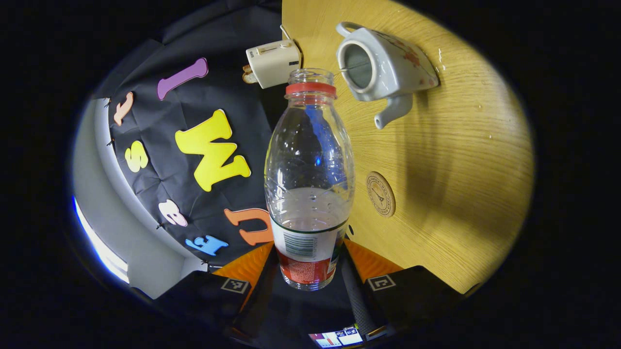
**Question:** Which sits closer to the camera, the surface at column 180, row 182 or the surface at column 318, row 93, in this frame?
**Answer:** the surface at column 318, row 93

**Question:** How far does the surface at column 297, row 253 lie from the point of view of this shot (inches)?
**Answer:** 3.8 in

**Question:** Work out how far the surface at column 235, row 80 is from the camera's viewpoint. [inches]
**Answer:** 18.5 in

**Question:** Does the surface at column 241, row 261 sit beyond the 1.6 in mark from the camera? (Y/N)
**Answer:** Y

**Question:** the surface at column 215, row 202 further than 10 in from cam
(Y/N)
**Answer:** Y

**Question:** How far is the surface at column 253, row 142 from where the picture was taken (inches)?
**Answer:** 23.1 in

**Question:** How long would a straight line from the surface at column 241, row 261 to the surface at column 180, row 182 be (inches)?
**Answer:** 32.4 in

